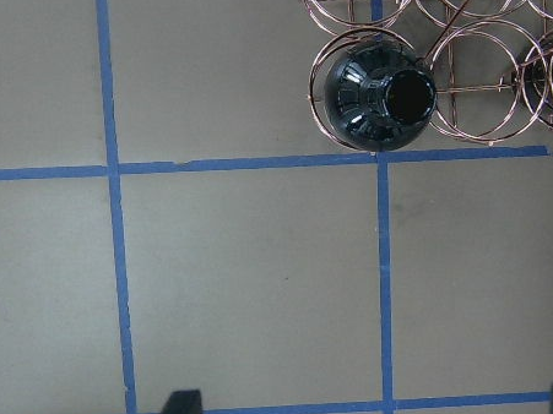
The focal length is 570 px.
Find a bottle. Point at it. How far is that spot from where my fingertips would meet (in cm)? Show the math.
Where the fingertips would meet: pixel (373, 399), depth ≈ 16.0 cm
Bottle: pixel (380, 91), depth ≈ 26.7 cm
Ahead = object depth - fingertip depth = 26.7 - 16.0 = 10.7 cm
Right of the fingertips ≈ 1.1 cm
Down from the fingertips ≈ -10.5 cm
Distance = √(ahead² + right² + down²) = √(10.7² + 1.1² + (-10.5)²) = 15.0 cm
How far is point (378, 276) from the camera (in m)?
0.533
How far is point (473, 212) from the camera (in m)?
0.529
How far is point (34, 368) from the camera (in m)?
0.531
